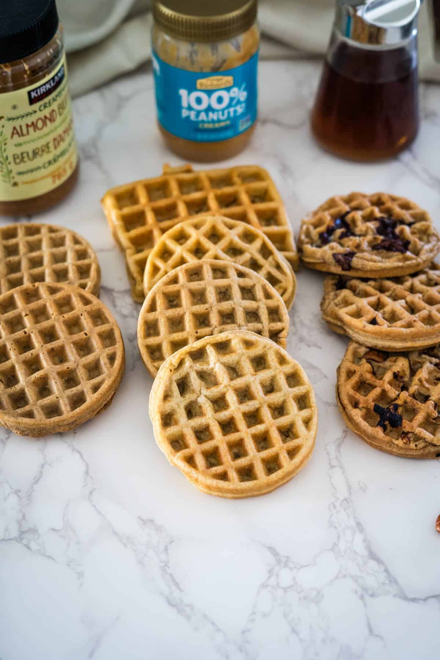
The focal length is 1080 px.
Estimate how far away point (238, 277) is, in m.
0.706
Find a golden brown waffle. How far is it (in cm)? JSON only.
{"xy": [189, 201], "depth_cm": 76.5}
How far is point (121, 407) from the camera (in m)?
0.691
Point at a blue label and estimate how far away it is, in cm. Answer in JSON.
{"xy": [206, 100], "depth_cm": 76.1}
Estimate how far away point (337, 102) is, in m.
0.784
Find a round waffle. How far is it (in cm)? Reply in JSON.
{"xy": [234, 414], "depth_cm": 65.6}
